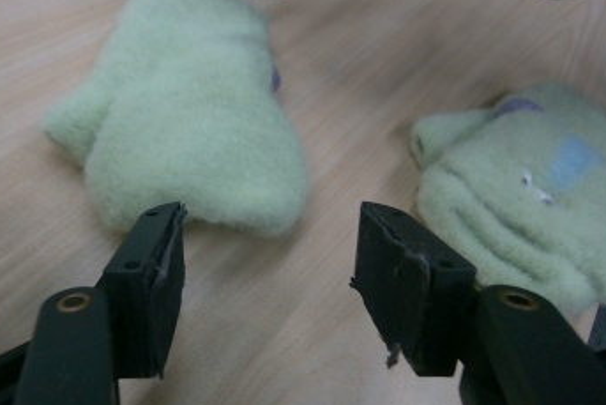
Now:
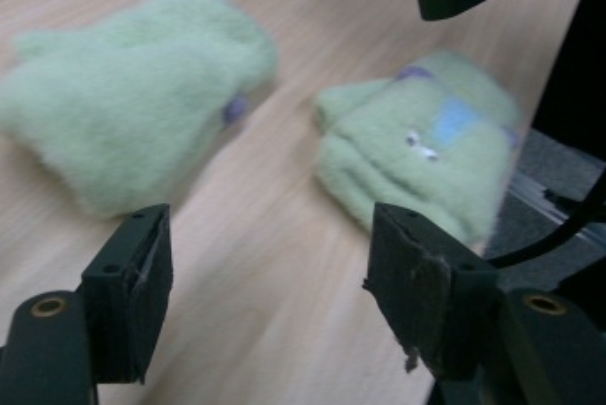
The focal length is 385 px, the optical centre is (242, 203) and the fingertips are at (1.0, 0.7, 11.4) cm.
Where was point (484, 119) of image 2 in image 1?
out of view
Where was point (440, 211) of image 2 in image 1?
[565, 264]
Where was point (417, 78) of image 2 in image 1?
[530, 112]
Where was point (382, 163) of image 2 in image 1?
[497, 205]
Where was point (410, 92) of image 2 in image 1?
[525, 128]
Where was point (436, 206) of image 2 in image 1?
[560, 258]
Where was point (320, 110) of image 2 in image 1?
[419, 141]
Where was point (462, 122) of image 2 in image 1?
[582, 164]
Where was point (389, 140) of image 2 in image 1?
[505, 180]
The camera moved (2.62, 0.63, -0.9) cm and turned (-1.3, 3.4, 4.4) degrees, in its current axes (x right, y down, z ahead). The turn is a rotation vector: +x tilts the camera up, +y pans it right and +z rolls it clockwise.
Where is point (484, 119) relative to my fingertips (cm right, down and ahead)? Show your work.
Match in image 1: out of view, so can't triangulate
Depth by eye ≈ 16.4 cm
Right of the camera ≈ 10.5 cm
Down from the camera ≈ -3.6 cm
Offset = (right, down, depth) - fingertips = (10.5, -3.6, 16.4) - (1.0, 0.7, 11.4) = (9.5, -4.3, 5.0) cm
Between the fingers? no
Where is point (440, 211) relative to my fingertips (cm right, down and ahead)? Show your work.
Match in image 1: (565, 264)
Lens distortion: small
Corrected for the turn = (565, 264) rotated by (1.3, -3.4, -4.4) degrees = (530, 230)
Disparity in x = 530 - 440 = 90 px
Pixels from centre = 530 - 242 = 288 px
Depth = (focal length × move right - pixels from centre × move ahead) / disparity = (385 × 2.62 - 288 × (-0.9)) / 90 = (1008.7 - (-259.2)) / 90 = 1267.9 / 90 = 14.1 cm
Right of the camera = (x - centre x) × depth / focal length = (440 - 242) × 14.1 / 385 = 7.3 cm
Down from the camera = (y - centre y) × depth / focal length = (211 - 203) × 14.1 / 385 = 0.3 cm
Offset = (right, down, depth) - fingertips = (7.3, 0.3, 14.1) - (1.0, 0.7, 11.4) = (6.3, -0.4, 2.7) cm
Between the fingers? no
